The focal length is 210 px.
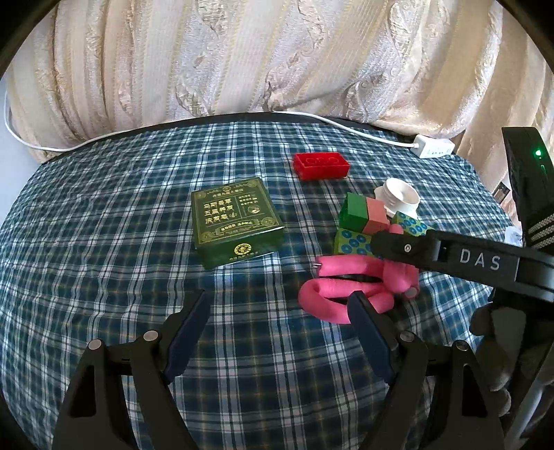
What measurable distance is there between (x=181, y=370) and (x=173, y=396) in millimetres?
70

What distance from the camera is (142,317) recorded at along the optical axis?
0.130 metres

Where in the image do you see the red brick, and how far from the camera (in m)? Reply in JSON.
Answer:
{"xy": [320, 165], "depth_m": 0.235}

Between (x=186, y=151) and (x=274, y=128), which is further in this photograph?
(x=274, y=128)

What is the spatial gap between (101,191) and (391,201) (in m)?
0.373

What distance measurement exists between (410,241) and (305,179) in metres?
0.157

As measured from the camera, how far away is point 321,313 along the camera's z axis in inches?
5.29

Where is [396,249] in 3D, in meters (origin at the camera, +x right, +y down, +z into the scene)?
(0.076, 0.009, 0.121)

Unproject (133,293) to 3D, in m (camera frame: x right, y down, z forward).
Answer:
(-0.117, 0.048, 0.140)

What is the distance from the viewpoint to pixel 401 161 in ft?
1.061

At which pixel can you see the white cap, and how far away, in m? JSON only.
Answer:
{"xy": [398, 199], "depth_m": 0.213}

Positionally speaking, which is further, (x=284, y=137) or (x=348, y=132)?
(x=348, y=132)

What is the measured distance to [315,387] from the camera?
0.369ft

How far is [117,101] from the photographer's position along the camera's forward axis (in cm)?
27.5

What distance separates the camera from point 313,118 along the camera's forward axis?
37.7cm

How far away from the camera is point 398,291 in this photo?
0.133m

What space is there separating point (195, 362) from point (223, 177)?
195 millimetres

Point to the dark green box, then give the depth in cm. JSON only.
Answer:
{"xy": [235, 225], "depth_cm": 15.3}

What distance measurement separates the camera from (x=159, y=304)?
13.9cm

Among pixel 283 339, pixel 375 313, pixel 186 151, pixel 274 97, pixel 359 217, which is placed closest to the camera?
pixel 375 313
